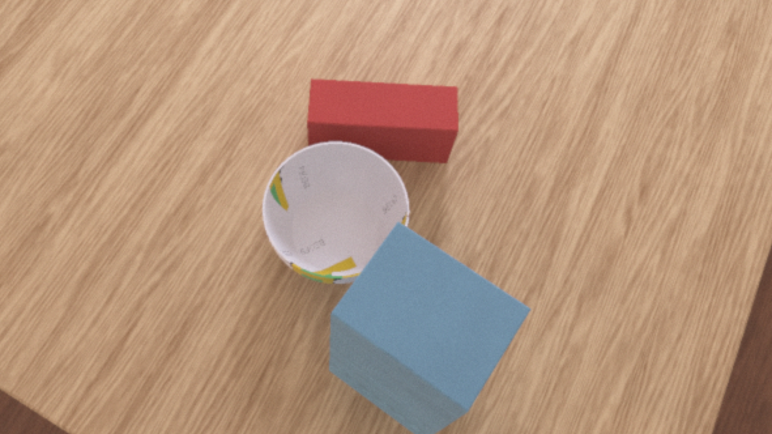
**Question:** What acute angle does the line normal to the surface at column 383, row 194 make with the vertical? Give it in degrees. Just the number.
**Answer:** 63

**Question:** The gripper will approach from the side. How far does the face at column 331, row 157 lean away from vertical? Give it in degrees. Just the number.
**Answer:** 12

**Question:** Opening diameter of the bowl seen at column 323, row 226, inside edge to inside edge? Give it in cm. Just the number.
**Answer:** 9.3

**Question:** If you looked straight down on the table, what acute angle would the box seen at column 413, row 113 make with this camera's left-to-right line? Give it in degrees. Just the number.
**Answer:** 2

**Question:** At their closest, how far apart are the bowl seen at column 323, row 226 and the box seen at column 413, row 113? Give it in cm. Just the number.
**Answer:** 1.1

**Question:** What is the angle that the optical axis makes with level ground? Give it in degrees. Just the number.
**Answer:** 68

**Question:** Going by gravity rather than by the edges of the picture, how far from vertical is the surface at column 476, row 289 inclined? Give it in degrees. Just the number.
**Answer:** 90

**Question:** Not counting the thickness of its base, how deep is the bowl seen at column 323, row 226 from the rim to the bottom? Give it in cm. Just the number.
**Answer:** 4.3

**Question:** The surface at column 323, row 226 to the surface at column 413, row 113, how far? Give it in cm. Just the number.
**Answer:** 10.2

